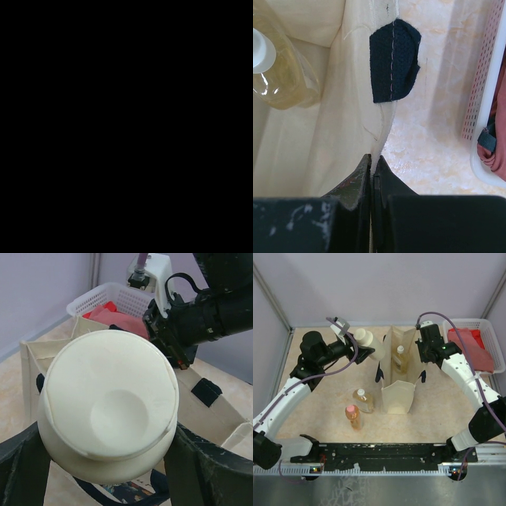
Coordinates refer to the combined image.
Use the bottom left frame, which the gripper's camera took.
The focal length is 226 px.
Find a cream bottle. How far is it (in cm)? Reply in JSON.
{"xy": [109, 402], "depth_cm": 8.6}
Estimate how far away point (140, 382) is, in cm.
9.0
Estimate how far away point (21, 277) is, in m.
0.58
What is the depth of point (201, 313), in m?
0.28
